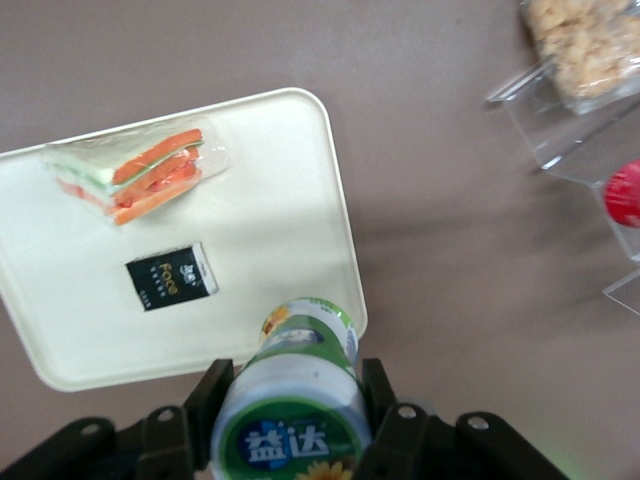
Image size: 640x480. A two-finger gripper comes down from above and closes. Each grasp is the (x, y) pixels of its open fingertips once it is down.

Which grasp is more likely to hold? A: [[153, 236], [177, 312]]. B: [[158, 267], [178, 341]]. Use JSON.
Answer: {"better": "A", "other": "finger_hits_object"}

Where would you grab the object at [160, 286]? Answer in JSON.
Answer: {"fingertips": [[162, 239], [187, 304]]}

